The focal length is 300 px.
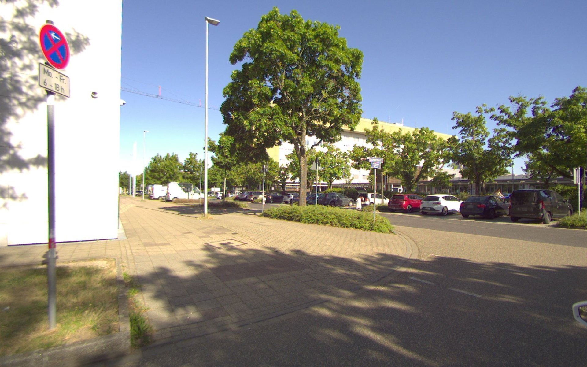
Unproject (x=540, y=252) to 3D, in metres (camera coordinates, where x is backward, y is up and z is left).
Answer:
(-7.44, -1.57, -6.04)

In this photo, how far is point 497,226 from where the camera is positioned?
42.8 feet

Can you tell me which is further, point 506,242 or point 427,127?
point 427,127

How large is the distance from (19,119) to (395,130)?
3313 centimetres

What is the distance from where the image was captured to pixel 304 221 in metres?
12.0

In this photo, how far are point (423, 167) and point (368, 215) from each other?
26052 mm

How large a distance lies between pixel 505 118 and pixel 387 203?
463 inches

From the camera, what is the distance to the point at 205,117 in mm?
14273

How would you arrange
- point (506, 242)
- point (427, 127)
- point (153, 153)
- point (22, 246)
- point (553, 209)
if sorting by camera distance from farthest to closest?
point (153, 153) > point (427, 127) > point (553, 209) > point (506, 242) > point (22, 246)

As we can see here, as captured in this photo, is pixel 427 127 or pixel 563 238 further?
pixel 427 127

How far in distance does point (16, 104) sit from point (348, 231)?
9711mm

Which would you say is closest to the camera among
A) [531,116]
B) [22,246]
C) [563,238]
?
[22,246]

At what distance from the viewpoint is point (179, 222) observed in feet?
37.5

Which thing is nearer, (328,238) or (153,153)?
(328,238)

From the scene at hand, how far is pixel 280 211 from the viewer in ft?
46.8

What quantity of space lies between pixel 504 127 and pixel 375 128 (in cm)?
1128

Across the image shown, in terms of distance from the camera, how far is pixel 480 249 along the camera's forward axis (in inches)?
304

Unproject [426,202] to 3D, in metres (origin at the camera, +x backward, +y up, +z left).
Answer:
(-21.58, -1.16, -9.34)

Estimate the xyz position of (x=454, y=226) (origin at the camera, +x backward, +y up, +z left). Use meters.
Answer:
(-12.58, -1.64, -6.63)

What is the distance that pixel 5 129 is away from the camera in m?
7.31

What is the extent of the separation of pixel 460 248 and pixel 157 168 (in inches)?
2132

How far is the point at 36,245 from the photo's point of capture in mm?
7147

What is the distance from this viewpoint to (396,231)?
10.8 m
